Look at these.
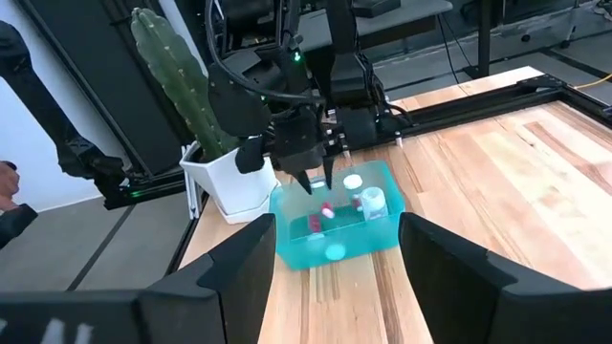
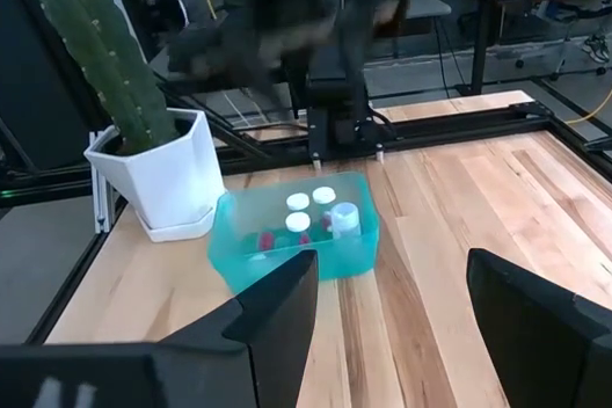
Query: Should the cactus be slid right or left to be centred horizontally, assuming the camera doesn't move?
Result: right
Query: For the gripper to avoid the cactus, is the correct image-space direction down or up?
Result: down
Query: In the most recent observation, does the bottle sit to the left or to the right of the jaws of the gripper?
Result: left
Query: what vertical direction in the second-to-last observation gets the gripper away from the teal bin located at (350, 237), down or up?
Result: up
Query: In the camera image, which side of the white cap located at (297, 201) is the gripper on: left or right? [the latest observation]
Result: right
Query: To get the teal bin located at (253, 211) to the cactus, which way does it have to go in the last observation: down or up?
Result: up
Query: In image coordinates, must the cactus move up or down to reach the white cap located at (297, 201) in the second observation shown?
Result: down
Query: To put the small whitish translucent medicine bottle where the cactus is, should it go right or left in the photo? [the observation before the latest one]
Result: left
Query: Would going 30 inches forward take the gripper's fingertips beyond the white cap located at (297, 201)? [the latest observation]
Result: yes
